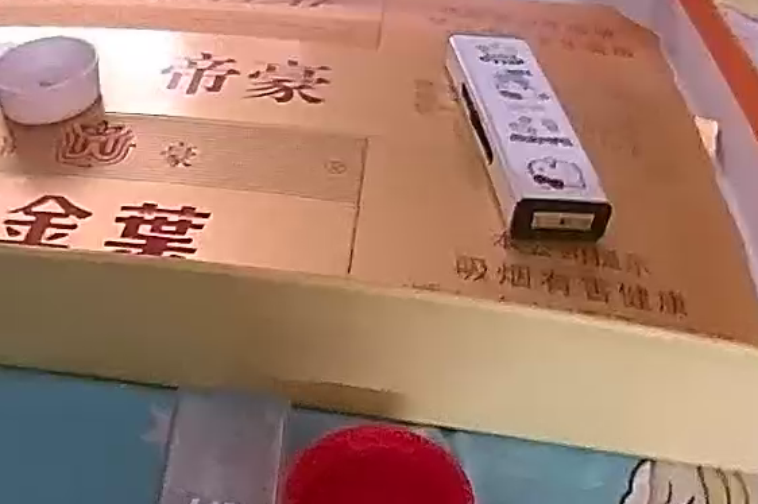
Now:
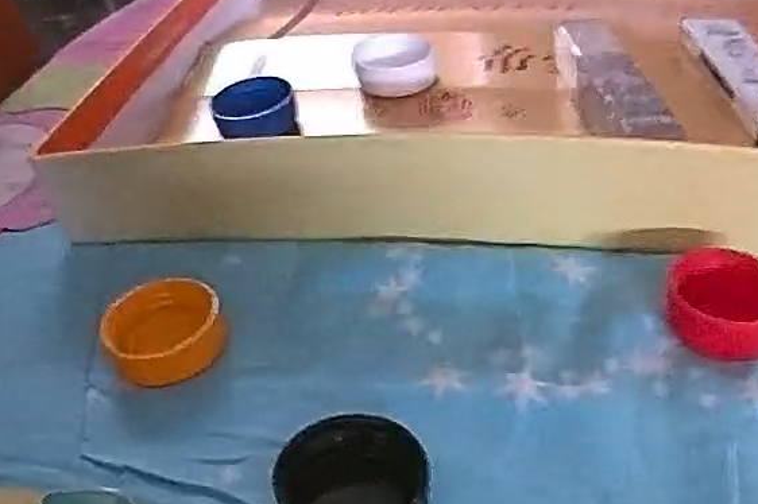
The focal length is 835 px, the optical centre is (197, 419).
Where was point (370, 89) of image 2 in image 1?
[9, 112]
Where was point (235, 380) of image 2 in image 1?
out of view
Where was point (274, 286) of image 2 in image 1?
out of view
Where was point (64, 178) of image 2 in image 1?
out of view
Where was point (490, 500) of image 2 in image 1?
out of view
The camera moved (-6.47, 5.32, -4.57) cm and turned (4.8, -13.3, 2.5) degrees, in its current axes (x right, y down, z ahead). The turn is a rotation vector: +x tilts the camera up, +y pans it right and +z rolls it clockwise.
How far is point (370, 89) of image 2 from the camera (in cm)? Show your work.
Same point in image 1: (9, 112)
Lens distortion: too large to triangulate
Estimated depth ≈ 27.7 cm
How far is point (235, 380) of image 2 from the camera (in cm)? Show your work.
Same point in image 1: out of view, so can't triangulate
Estimated depth ≈ 20.0 cm
